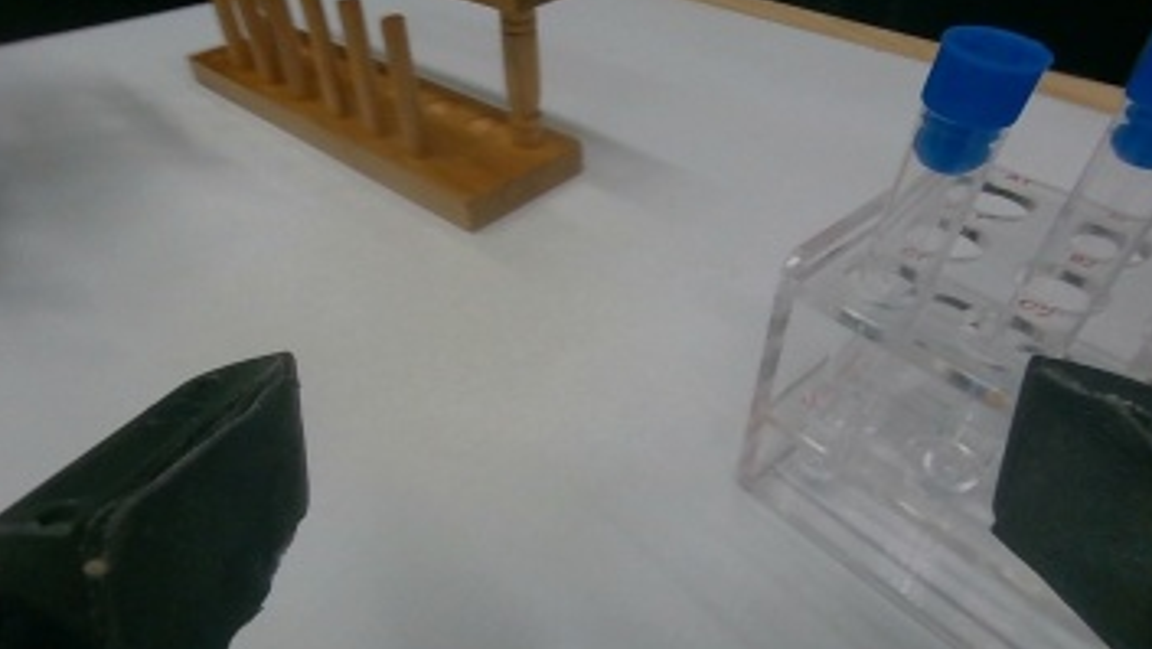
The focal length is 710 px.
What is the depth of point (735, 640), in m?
0.159
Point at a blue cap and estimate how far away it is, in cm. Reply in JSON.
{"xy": [993, 63], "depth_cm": 10.6}
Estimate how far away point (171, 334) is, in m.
0.240
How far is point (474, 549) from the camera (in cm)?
17.7
